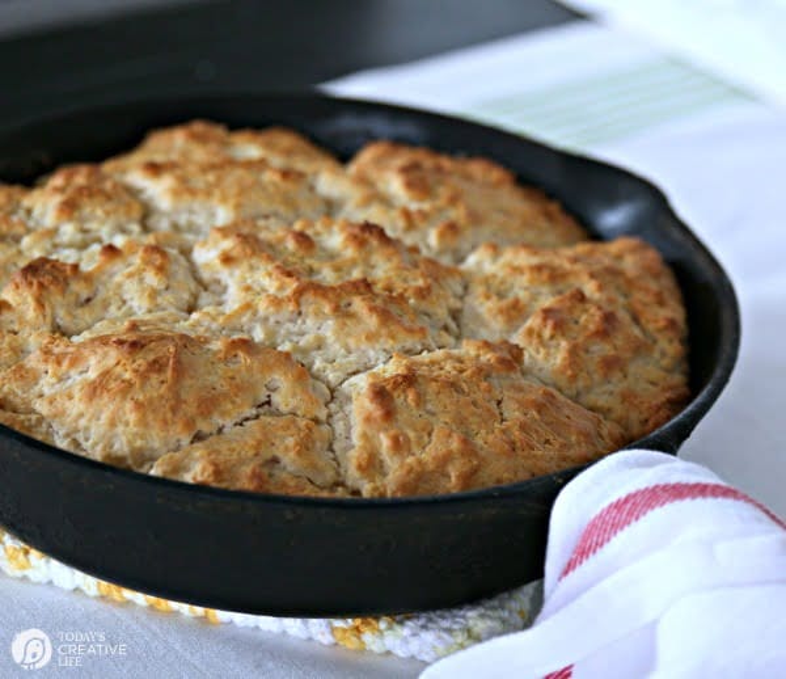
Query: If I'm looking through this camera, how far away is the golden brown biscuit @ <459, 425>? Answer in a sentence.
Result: The depth is 20.8 inches.
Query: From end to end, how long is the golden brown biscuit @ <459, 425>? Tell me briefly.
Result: 3.3 inches.
